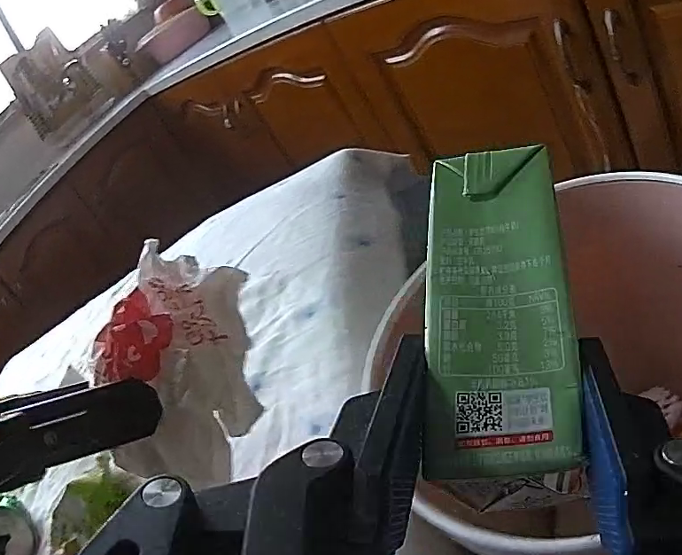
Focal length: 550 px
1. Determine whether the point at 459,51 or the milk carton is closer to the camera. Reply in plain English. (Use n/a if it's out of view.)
Looking at the point at 459,51 and the milk carton, what sits nearer the lens is the milk carton.
